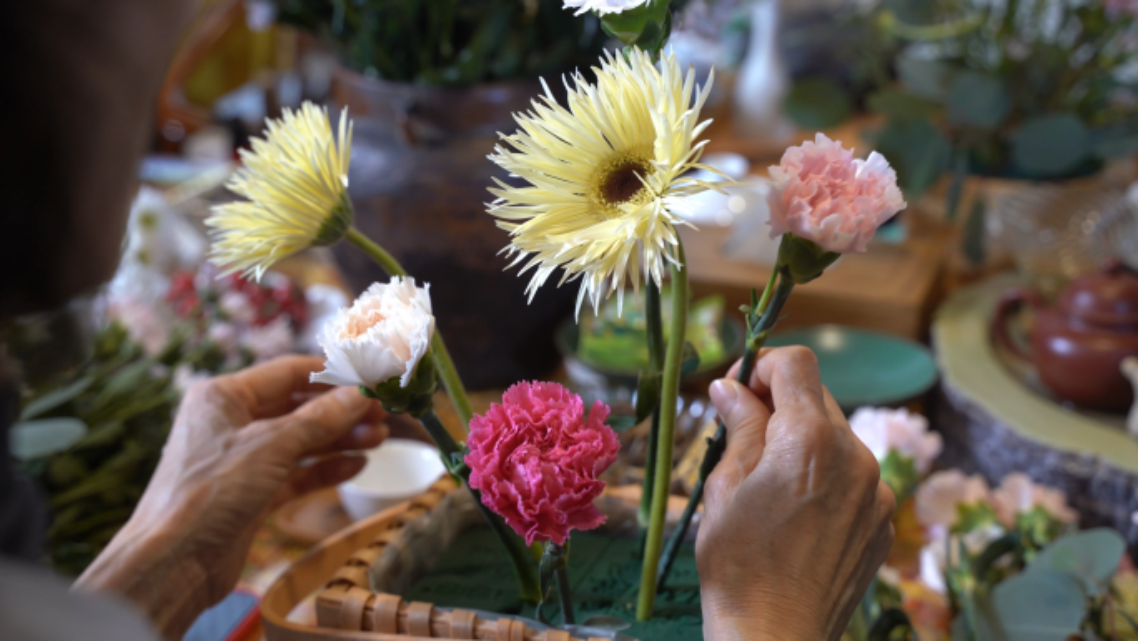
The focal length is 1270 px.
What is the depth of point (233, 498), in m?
0.638
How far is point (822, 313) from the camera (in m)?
1.190
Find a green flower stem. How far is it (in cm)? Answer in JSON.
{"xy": [666, 433], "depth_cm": 55.9}
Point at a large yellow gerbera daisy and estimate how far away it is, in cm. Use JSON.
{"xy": [603, 175], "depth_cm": 49.7}
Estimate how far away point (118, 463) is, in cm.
85.4
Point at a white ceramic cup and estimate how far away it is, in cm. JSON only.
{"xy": [391, 477], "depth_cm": 87.9}
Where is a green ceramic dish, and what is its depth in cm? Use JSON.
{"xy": [865, 363], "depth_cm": 109.1}
